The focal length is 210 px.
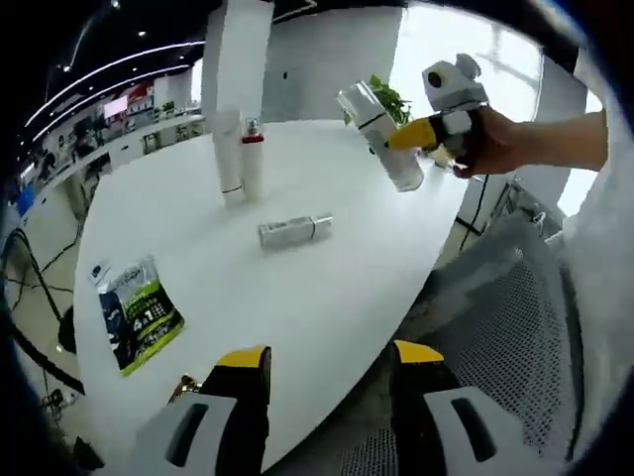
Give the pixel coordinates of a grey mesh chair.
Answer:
(515, 327)

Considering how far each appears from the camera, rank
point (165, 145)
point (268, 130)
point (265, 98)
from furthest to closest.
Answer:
point (165, 145) > point (265, 98) > point (268, 130)

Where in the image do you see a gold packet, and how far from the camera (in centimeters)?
[183, 382], 13.9 centimeters

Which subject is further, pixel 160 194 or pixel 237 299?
pixel 160 194

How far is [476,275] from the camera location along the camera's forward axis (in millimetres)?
228

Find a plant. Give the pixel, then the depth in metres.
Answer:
[391, 99], 0.858 metres

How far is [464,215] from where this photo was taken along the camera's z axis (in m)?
2.055

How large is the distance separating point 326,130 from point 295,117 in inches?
84.01

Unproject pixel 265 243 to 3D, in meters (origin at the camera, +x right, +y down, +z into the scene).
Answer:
(-0.087, -0.011, 0.291)

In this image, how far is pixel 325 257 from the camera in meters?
0.300

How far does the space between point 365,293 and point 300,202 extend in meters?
0.225

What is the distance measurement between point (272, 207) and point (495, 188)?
238.4 centimetres

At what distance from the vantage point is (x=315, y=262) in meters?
0.290

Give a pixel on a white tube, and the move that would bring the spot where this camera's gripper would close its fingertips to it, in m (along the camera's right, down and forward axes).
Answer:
(230, 159), offset (-0.158, -0.204, 0.174)

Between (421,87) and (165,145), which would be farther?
(165,145)

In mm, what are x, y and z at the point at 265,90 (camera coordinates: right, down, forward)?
(-986, -2596, 2547)

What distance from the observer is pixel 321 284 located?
0.867 feet

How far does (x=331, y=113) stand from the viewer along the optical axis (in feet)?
7.812

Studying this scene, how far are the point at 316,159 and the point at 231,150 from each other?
0.364 meters

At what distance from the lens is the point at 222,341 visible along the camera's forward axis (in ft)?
0.606

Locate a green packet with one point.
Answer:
[139,315]

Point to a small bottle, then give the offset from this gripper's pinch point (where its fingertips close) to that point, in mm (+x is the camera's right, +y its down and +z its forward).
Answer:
(294, 230), offset (-44, -81, 176)

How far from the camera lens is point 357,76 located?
1910mm
